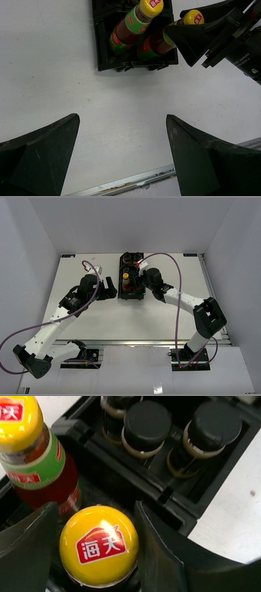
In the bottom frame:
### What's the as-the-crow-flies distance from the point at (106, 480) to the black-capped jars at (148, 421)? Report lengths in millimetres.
approx. 81 mm

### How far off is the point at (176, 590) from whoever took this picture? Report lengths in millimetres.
approx. 66 mm

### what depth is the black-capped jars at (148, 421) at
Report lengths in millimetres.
approx. 222 mm

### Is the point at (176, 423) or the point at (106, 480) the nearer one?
the point at (106, 480)

